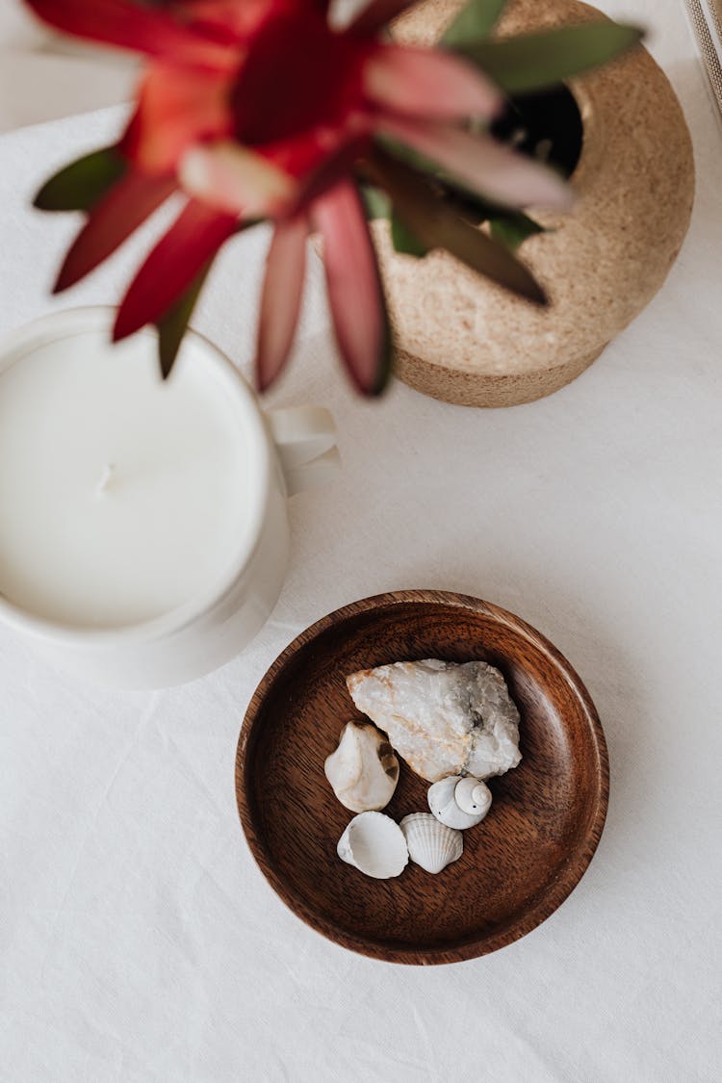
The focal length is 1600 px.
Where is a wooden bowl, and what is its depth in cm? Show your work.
Pixel: (493, 854)
Edges: (252, 701), (587, 863)
Apparent span = √((587 - 252)² + (863 - 701)²) = 372 px
Actual span ≈ 12.4 cm
Depth = focal length × actual span / apparent span = 1600 × 12.4 / 372 = 53.3 cm
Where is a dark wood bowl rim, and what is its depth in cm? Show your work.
Pixel: (567, 869)
Edges: (395, 590), (463, 958)
Apparent span = √((463 - 395)² + (958 - 590)²) = 374 px
Actual span ≈ 11.9 cm
Depth = focal length × actual span / apparent span = 1600 × 11.9 / 374 = 50.9 cm
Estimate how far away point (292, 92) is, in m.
0.32
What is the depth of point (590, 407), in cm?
55.6
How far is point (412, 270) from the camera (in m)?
0.45
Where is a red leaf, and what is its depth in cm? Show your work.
Pixel: (354, 287)
Edges: (337, 185), (373, 393)
Apparent span = √((373 - 337)² + (393 - 185)²) = 211 px
Actual span ≈ 4.6 cm
Depth = focal length × actual span / apparent span = 1600 × 4.6 / 211 = 34.9 cm
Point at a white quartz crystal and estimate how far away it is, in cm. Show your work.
Pixel: (442, 715)
Edges: (347, 678), (518, 745)
Apparent span = √((518 - 347)² + (745 - 678)²) = 184 px
Actual span ≈ 6.1 cm
Depth = focal length × actual span / apparent span = 1600 × 6.1 / 184 = 53.0 cm
